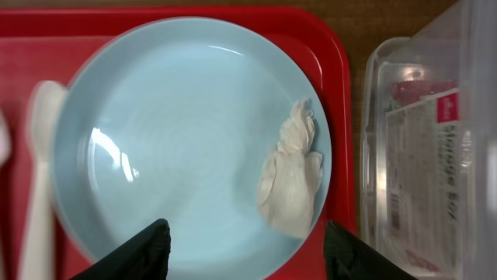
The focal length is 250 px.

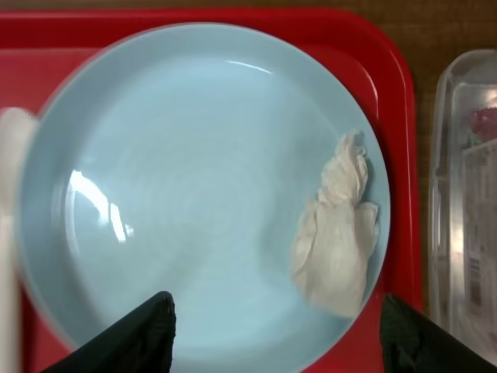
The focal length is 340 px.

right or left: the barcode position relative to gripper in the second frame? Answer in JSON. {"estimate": "right"}
